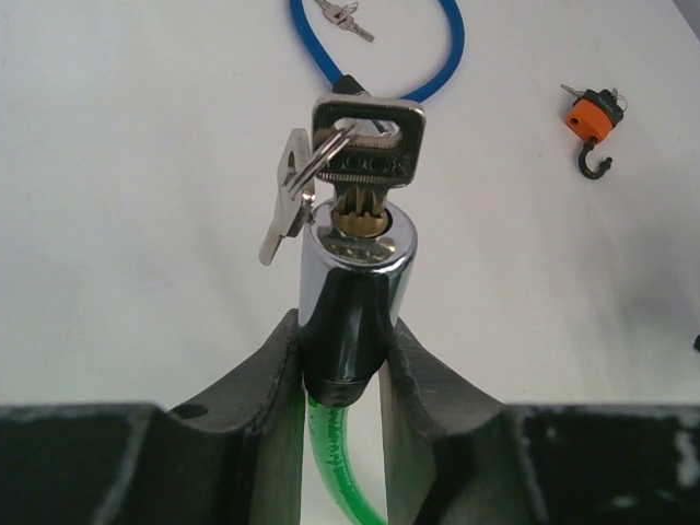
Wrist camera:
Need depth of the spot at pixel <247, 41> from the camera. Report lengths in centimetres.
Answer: The spot at pixel <247, 41> sits about 37.8 centimetres away.
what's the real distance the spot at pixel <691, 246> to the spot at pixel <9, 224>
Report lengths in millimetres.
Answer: ~573 millimetres
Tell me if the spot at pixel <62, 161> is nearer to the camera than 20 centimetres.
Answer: No
